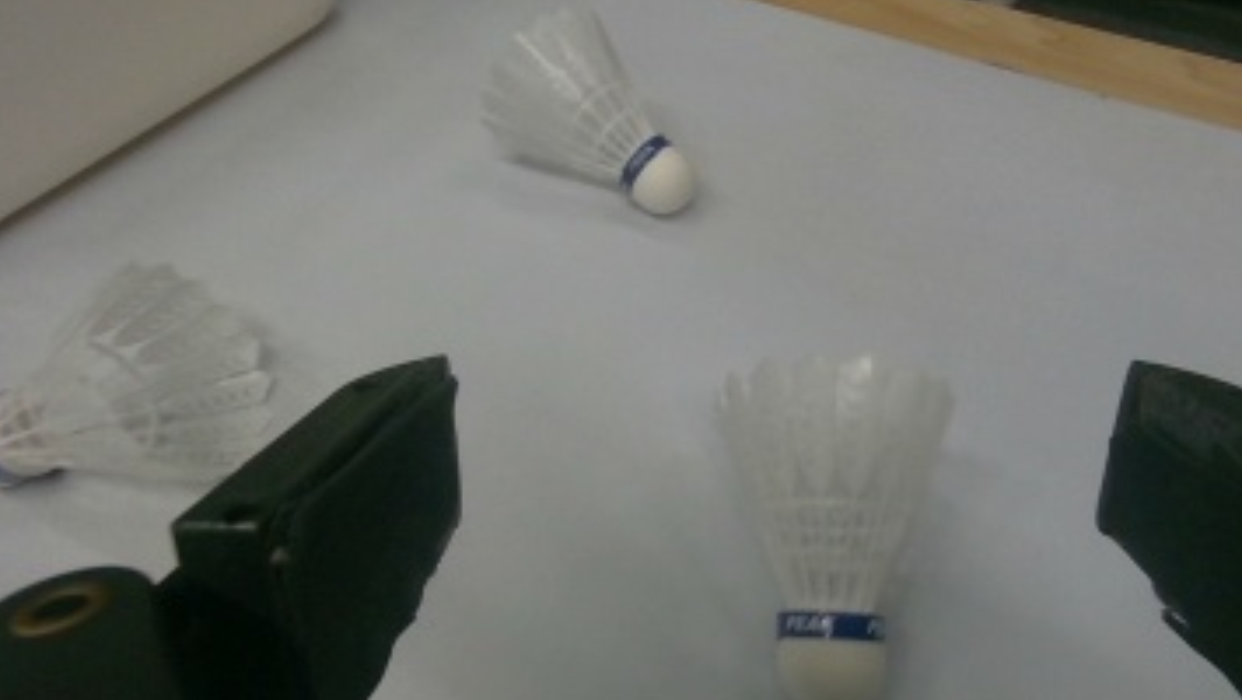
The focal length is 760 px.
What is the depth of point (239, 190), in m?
0.308
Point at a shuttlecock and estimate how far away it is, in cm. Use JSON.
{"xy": [834, 516], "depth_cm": 18.2}
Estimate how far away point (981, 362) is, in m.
0.255
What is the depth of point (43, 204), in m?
0.302
